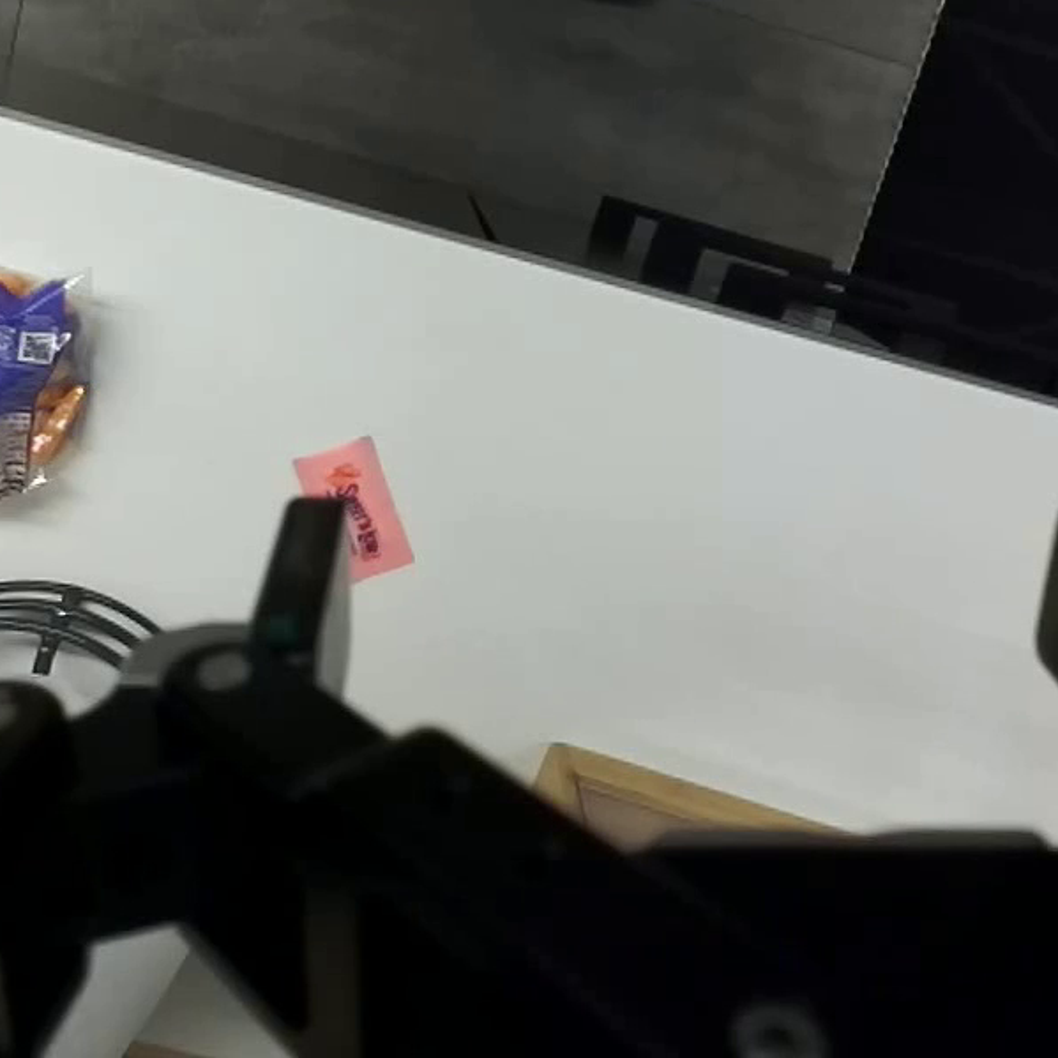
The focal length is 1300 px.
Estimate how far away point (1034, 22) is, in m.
1.308
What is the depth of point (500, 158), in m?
1.358
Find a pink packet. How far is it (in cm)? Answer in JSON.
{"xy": [341, 472], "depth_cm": 57.4}
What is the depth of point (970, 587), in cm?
58.6
